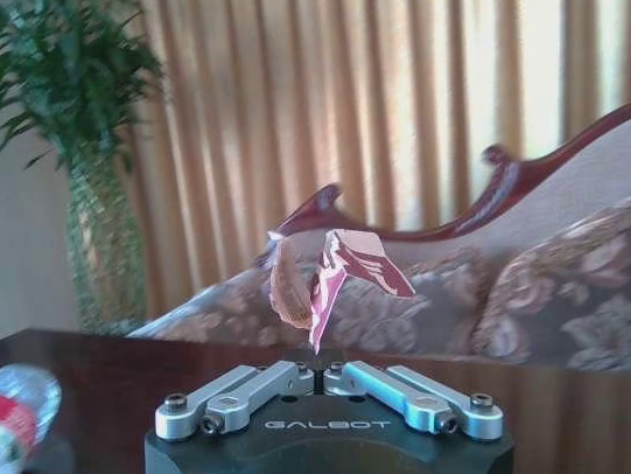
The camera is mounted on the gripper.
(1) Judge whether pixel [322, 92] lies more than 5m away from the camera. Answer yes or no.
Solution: no
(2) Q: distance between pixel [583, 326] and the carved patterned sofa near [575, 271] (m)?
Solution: 0.14
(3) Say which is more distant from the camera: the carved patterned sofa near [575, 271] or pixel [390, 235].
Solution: pixel [390, 235]
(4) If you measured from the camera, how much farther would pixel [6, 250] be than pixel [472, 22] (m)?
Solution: 0.43
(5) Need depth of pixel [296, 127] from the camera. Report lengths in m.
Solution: 2.27
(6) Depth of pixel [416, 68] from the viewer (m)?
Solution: 2.01
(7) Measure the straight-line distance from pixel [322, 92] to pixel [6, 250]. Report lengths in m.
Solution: 1.84
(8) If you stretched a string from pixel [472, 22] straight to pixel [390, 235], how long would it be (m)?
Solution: 0.97
